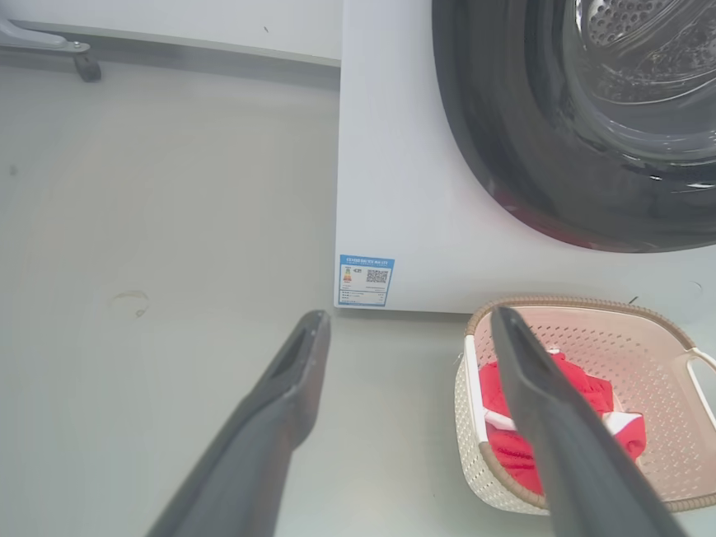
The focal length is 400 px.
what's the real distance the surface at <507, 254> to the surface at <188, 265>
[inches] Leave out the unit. 19.1
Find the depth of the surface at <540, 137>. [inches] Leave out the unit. 13.6
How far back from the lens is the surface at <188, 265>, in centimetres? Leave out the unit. 67.2
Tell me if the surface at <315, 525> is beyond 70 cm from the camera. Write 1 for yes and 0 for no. 0
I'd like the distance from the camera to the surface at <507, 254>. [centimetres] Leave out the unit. 49.3
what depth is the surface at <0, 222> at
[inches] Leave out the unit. 28.0
